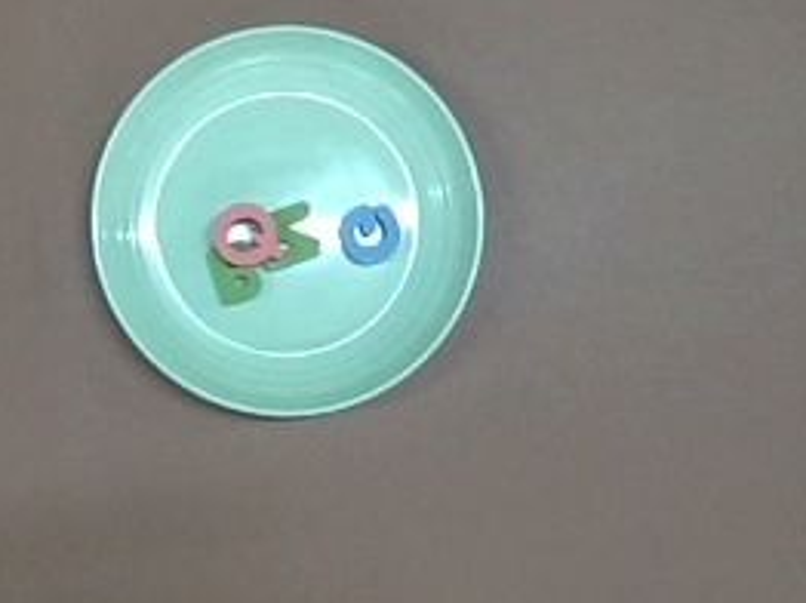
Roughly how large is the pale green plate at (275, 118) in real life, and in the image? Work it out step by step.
True size ≈ 19.9 cm
Edges: (287, 26), (287, 416)
Size in the image = 416 - 26 = 390 px
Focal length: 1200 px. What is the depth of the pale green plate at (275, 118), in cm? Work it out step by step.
Depth = focal length · true size / size in the image = 1200 · 19.9 / 390 = 61.2 cm
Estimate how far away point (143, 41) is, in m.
0.628
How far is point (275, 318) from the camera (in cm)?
61.5
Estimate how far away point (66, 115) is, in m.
0.627
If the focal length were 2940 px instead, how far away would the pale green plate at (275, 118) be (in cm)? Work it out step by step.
Depth = focal length · true size / size in the image = 2940 · 19.9 / 390 = 150.0 cm
